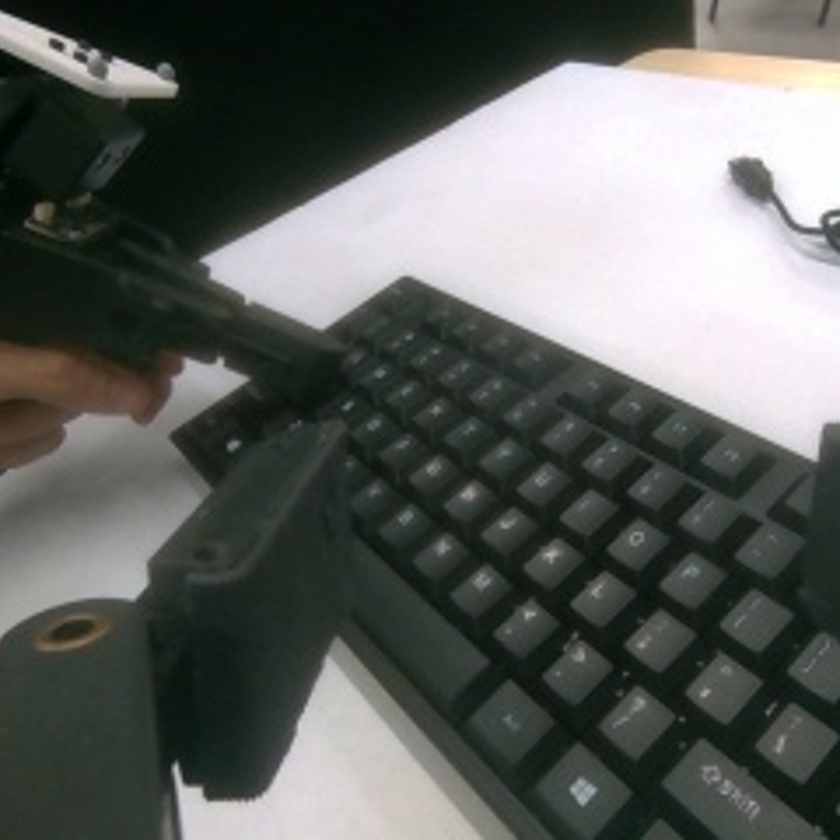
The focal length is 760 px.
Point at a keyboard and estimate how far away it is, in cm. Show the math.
Location: (586, 638)
Edge pixels: (453, 762), (804, 461)
Size in the image = √((804 - 453)² + (762 - 461)²) = 462 px
Real size ≈ 12.5 cm
Distance = focal length × real size / size in the image = 760 × 12.5 / 462 = 20.6 cm
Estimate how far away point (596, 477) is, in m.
0.23
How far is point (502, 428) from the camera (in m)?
0.26
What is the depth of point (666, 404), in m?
0.25
